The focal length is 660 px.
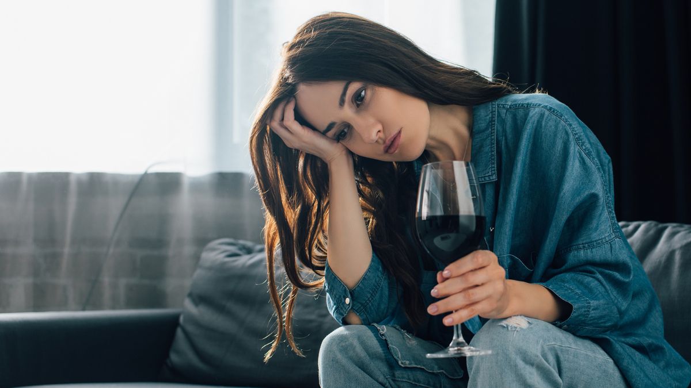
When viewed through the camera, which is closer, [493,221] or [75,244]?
[493,221]

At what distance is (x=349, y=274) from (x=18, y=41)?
68.4 inches

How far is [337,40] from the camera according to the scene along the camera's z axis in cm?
124

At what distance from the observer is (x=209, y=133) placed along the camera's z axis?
2.35 m

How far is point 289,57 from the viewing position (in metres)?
1.26

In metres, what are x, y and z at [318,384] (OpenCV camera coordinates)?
(-0.07, 0.49, 1.68)

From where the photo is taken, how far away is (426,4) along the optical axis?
2.29 m

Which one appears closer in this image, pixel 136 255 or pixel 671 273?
pixel 671 273

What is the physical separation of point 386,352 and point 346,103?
0.46m

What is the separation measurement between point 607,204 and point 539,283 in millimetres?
180

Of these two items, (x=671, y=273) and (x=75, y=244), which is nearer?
(x=671, y=273)

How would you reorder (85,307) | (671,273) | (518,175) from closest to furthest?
(518,175) → (671,273) → (85,307)

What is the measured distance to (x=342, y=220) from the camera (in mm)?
1347

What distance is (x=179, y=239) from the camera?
2.37 m

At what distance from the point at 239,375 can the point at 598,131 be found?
1.29m

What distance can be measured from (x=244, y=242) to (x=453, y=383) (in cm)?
110

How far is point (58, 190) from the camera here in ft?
7.75

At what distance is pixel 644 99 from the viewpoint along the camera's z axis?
6.54 feet

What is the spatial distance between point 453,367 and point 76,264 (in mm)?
1624

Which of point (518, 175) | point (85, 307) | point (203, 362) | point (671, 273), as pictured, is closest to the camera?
point (518, 175)

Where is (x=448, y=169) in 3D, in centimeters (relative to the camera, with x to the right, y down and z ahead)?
(13, -3, 82)

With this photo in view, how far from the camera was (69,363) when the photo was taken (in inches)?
71.4

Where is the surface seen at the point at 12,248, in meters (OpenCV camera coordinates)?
(-1.19, 0.20, 2.35)
